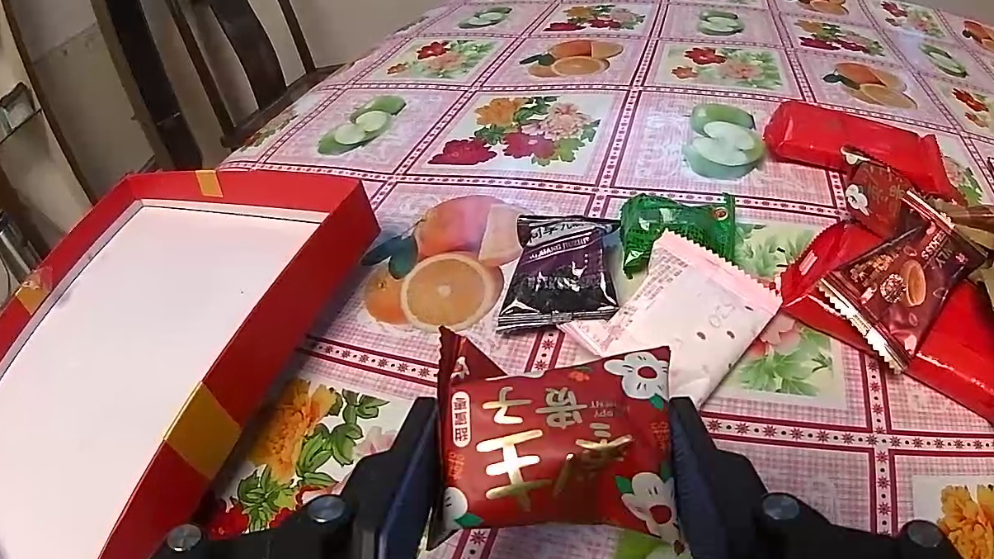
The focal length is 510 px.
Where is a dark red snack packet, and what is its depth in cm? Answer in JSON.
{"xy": [577, 442], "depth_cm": 9.5}
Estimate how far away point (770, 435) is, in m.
0.14
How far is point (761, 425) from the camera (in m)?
0.15
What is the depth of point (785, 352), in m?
0.17
